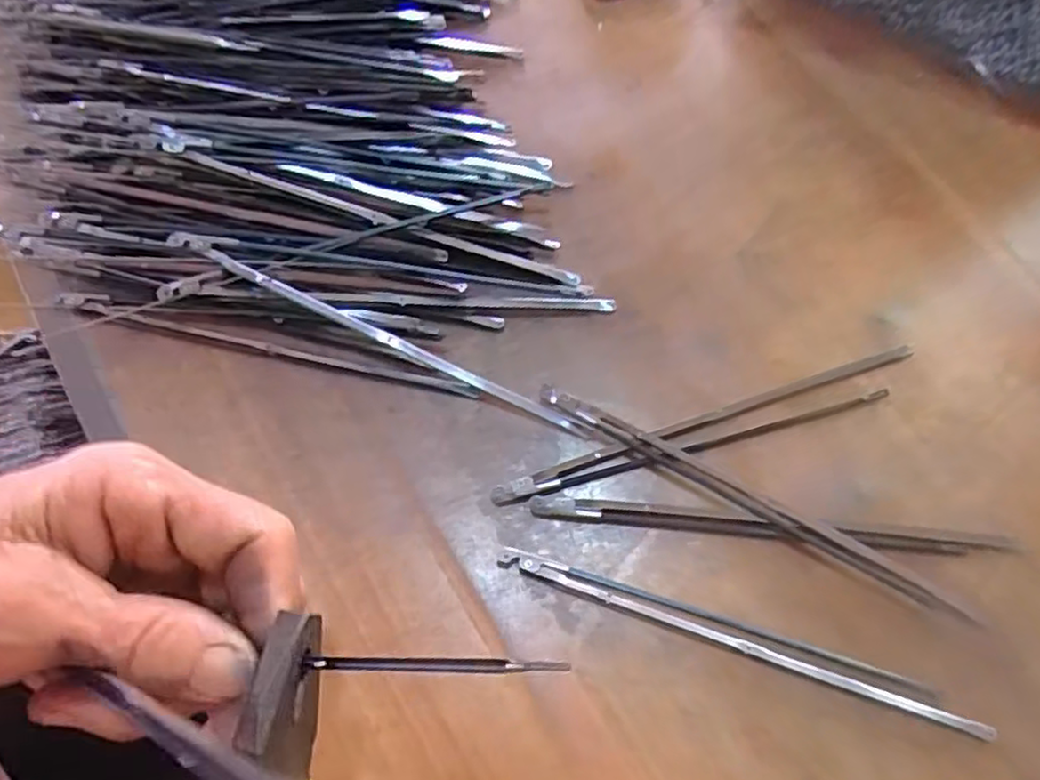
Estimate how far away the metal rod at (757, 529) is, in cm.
27.4
